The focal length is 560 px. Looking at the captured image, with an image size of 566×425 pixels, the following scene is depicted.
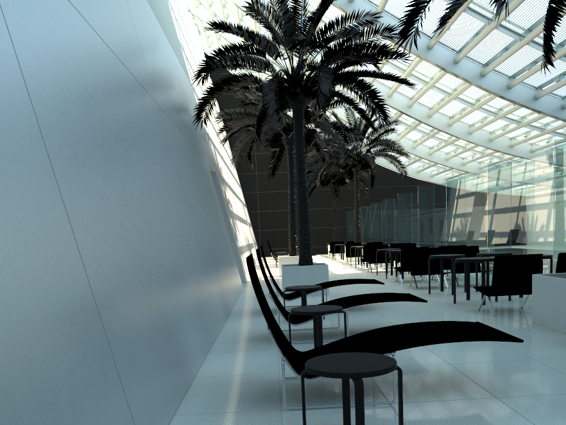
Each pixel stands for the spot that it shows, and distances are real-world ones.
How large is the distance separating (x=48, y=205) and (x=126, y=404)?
3.82ft

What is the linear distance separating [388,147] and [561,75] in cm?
849

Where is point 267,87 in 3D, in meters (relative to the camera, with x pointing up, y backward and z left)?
(2.38, -11.46, 0.30)

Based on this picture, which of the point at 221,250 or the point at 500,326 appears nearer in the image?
the point at 500,326

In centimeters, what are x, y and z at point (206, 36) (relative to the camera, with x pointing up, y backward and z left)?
(1015, -3513, 448)

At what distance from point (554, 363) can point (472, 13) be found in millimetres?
12938

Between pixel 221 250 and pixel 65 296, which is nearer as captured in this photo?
pixel 65 296

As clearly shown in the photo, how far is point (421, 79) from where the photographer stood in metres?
21.9

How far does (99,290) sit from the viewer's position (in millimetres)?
3265

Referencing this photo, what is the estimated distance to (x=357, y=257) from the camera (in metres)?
23.9

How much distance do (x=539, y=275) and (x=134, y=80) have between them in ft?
18.1

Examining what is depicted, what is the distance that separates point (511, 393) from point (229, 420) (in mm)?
2188

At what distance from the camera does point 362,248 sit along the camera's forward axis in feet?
68.3

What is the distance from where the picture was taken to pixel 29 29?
11.6ft

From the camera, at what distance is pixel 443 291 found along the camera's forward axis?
11.5 m

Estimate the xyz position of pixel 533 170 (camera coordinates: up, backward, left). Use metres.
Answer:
(0.80, -11.08, -4.87)

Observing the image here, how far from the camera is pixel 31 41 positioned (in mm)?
3518

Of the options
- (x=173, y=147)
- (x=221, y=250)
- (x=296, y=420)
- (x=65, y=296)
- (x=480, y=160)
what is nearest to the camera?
(x=65, y=296)

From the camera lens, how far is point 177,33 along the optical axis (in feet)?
55.5

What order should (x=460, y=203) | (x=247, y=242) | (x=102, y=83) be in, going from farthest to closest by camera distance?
(x=247, y=242)
(x=460, y=203)
(x=102, y=83)

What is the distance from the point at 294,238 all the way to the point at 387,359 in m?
15.0

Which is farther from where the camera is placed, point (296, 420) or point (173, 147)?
point (173, 147)

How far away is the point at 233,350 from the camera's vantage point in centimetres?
632
